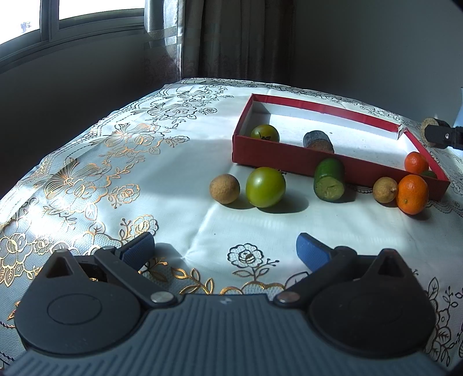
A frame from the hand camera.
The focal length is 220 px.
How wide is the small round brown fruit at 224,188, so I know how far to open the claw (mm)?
Something like 25 mm.
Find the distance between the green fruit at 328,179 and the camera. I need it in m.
That's 0.180 m.
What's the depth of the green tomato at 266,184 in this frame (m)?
Depth: 0.167 m.
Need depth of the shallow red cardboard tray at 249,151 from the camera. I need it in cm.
Around 22.0 cm.
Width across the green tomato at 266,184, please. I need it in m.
0.033 m
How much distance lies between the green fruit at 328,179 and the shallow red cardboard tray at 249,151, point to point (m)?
It comes to 0.085 m.
